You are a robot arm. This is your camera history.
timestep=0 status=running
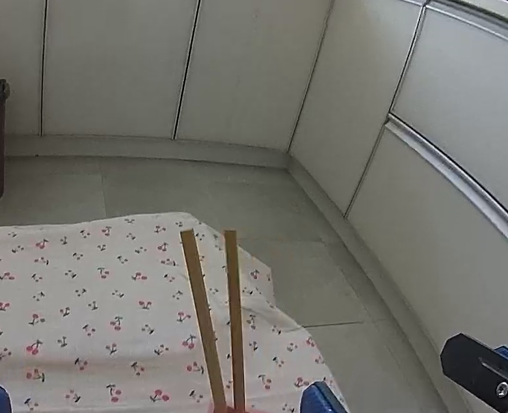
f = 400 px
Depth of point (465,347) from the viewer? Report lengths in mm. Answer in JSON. {"answer_mm": 139}
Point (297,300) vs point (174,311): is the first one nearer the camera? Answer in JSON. {"answer": false}
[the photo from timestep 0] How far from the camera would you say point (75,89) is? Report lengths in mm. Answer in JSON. {"answer_mm": 1016}
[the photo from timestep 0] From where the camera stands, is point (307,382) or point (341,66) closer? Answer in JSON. {"answer": "point (307,382)"}
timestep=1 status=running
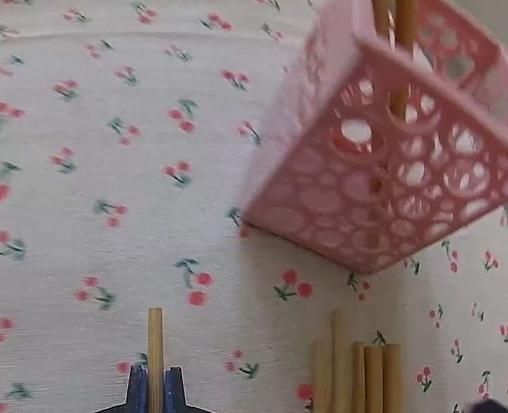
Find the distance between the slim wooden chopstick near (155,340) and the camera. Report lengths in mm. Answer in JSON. {"answer_mm": 125}
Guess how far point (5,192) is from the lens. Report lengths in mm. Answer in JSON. {"answer_mm": 136}
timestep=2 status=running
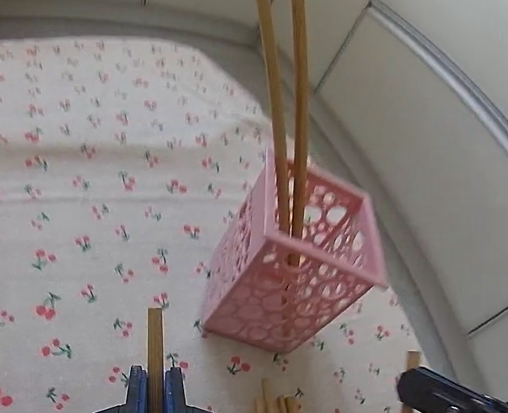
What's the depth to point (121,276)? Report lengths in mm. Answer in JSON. {"answer_mm": 251}
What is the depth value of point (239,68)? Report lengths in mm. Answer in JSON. {"answer_mm": 1207}
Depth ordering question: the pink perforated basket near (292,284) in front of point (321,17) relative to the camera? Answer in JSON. {"answer": true}
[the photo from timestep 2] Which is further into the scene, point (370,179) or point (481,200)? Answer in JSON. {"answer": "point (370,179)"}
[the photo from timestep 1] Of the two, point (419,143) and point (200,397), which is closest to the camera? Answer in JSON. {"answer": "point (419,143)"}
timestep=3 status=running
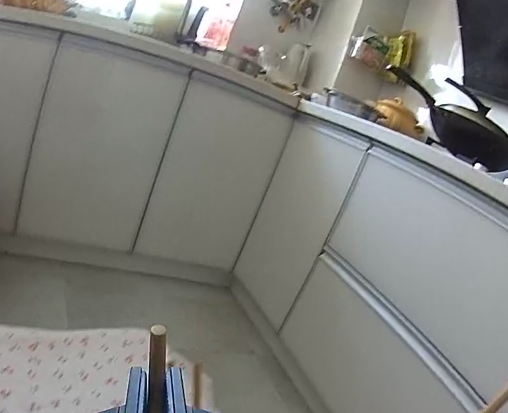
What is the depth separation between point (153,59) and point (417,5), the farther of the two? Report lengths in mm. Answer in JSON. {"answer_mm": 536}
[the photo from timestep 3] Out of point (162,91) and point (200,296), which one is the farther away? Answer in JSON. {"answer": "point (200,296)"}
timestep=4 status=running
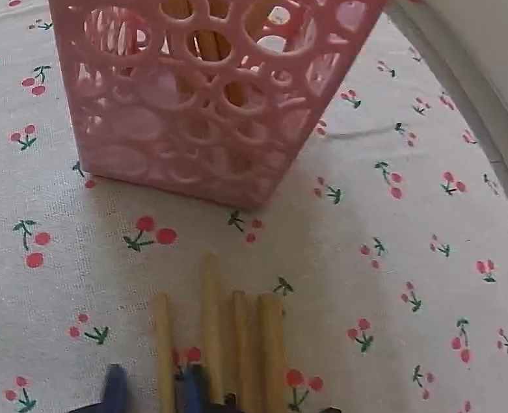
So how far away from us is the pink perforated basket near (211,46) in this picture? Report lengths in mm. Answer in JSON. {"answer_mm": 87}
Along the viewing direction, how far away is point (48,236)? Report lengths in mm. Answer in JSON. {"answer_mm": 125}
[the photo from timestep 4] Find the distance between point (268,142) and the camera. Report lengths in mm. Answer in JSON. {"answer_mm": 113}
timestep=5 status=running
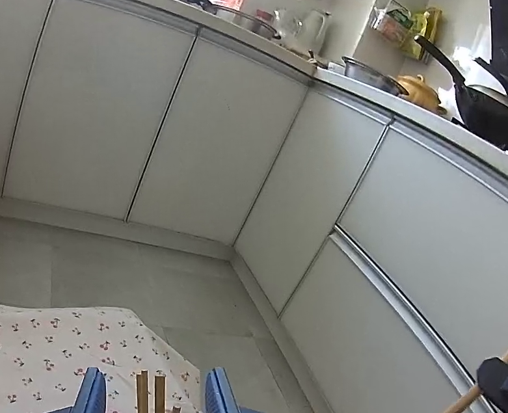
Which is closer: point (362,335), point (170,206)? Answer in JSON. {"answer": "point (362,335)"}
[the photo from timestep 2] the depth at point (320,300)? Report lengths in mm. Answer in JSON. {"answer_mm": 223}
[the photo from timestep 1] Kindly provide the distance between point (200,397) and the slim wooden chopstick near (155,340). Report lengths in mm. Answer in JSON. {"answer_mm": 29}
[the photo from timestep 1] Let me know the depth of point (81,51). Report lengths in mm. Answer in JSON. {"answer_mm": 179}
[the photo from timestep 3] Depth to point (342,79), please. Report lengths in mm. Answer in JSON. {"answer_mm": 1681}
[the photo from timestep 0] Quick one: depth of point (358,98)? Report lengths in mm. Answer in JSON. {"answer_mm": 1059}
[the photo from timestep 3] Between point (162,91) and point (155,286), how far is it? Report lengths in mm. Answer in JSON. {"answer_mm": 667}
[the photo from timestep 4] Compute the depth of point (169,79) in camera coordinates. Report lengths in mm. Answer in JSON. {"answer_mm": 95}
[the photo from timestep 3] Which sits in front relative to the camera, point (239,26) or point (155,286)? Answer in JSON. {"answer": "point (155,286)"}
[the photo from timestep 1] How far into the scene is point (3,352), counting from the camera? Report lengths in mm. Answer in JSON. {"answer_mm": 112}
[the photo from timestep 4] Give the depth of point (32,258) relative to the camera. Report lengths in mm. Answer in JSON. {"answer_mm": 120}
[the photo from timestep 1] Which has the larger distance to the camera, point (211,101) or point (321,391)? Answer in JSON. {"answer": "point (211,101)"}
